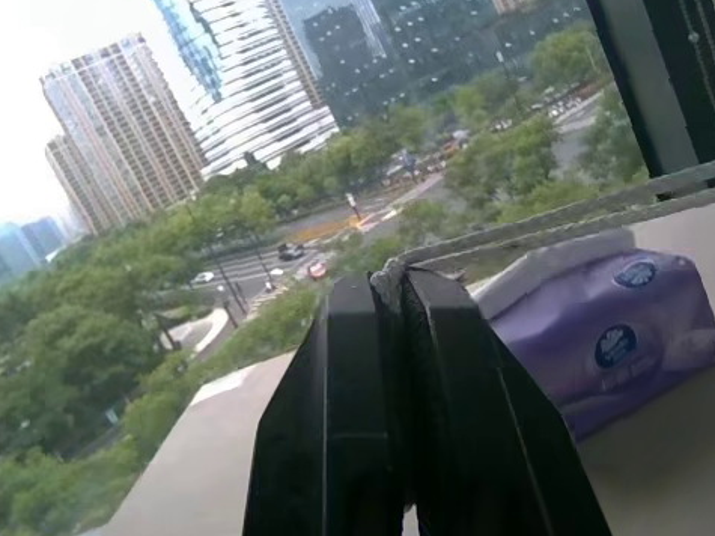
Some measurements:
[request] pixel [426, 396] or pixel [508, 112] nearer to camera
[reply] pixel [426, 396]
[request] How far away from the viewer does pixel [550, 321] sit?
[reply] 28.5 cm
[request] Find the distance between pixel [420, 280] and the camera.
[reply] 8.9 cm
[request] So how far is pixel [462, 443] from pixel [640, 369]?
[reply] 27.3 cm
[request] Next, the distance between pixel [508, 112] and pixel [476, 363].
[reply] 102.3 cm
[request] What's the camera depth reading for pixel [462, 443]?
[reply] 6.3 cm
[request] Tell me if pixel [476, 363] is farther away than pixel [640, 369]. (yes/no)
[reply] no
